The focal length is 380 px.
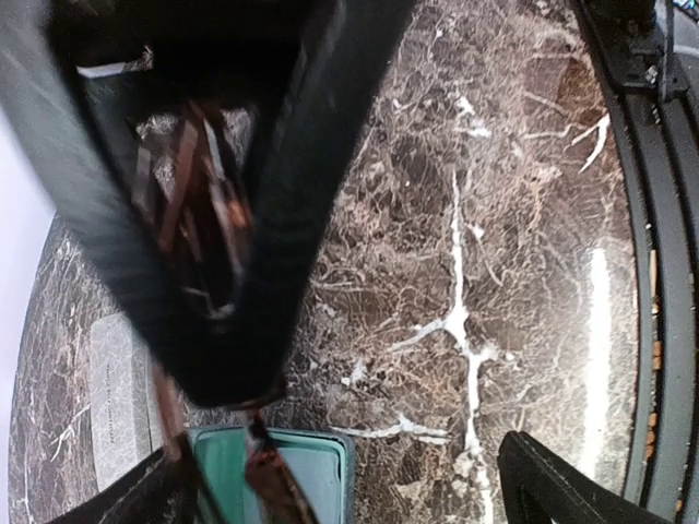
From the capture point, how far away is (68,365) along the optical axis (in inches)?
13.57

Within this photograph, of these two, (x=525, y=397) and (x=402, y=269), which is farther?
(x=402, y=269)

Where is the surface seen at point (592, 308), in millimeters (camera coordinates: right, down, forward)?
(145, 26, 181)

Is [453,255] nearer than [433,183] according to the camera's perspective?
Yes

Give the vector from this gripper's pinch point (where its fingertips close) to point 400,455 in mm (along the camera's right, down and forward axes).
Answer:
(33, 58, 105)

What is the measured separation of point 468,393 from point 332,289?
10.9cm

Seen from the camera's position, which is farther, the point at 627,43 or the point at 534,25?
the point at 534,25

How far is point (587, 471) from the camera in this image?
153 mm

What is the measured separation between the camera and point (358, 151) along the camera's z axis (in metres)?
0.277

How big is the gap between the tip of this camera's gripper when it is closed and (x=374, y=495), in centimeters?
13.4

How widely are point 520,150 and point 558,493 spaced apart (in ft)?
0.725

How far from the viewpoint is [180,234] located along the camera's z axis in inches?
2.61

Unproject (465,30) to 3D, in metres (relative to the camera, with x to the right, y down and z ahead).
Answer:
(0.113, -0.209, 0.278)

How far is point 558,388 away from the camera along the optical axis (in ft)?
0.576

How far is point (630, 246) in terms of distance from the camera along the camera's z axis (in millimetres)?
180

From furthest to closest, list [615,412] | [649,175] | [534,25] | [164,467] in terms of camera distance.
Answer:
[534,25] > [649,175] > [615,412] > [164,467]

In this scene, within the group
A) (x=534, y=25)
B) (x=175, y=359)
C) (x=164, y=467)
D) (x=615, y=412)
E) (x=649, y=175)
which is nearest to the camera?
(x=175, y=359)

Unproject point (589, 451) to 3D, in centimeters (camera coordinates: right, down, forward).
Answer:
(13.7, 10.3, 15.6)

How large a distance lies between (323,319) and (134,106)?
18.7cm

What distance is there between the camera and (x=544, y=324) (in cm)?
19.0

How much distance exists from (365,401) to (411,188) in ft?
0.468

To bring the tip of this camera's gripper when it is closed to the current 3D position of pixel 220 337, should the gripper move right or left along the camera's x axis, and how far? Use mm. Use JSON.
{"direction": "left", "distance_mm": 20}

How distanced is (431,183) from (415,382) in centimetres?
13.0

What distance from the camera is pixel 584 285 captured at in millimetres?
186

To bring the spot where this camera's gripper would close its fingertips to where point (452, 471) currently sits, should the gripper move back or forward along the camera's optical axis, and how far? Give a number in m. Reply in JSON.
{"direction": "forward", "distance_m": 0.091}

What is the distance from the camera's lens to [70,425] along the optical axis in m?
0.316

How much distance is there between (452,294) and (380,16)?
0.194 m
